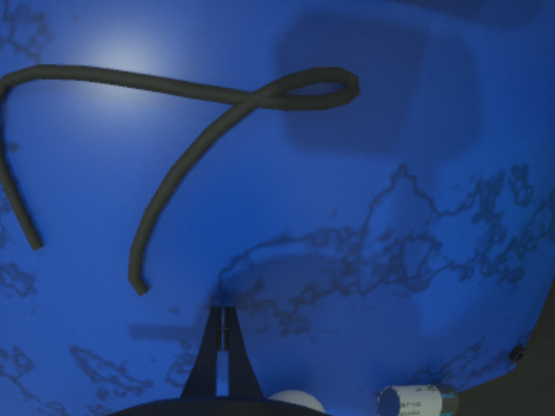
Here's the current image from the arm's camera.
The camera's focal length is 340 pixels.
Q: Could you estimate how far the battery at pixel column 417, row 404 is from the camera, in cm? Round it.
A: 16 centimetres
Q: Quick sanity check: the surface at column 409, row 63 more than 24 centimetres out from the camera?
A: no
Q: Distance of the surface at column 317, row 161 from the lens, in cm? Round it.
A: 12 centimetres
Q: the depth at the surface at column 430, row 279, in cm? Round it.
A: 15 centimetres
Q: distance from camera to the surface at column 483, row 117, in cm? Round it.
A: 12 centimetres
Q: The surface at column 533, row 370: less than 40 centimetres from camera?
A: yes
